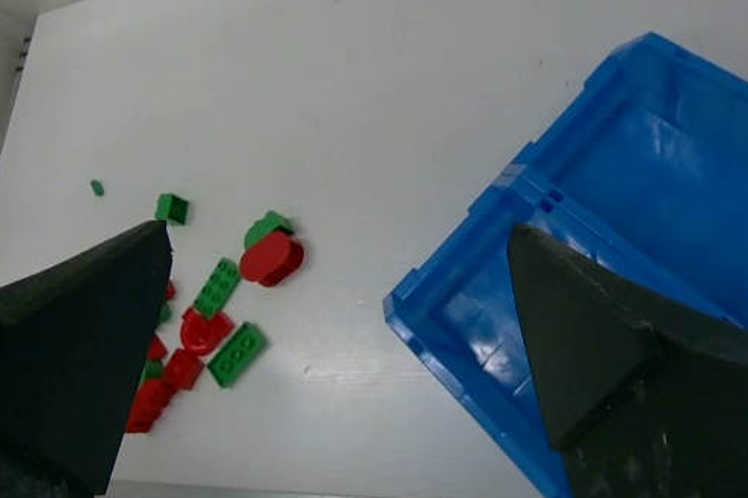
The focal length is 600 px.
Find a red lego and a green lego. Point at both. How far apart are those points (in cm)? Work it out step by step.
Red lego: at (183, 370), depth ≈ 61.7 cm
Green lego: at (247, 343), depth ≈ 60.8 cm
Difference in the image plane ≈ 7.5 cm
Depth difference = 61.7 - 60.8 = 0.9 cm
Straight-line distance = √(difference in the image plane² + depth difference²) = √(7.5² + 0.9²) = 7.6 cm
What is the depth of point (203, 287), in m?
0.665
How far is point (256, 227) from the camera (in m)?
0.632
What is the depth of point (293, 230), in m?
0.646
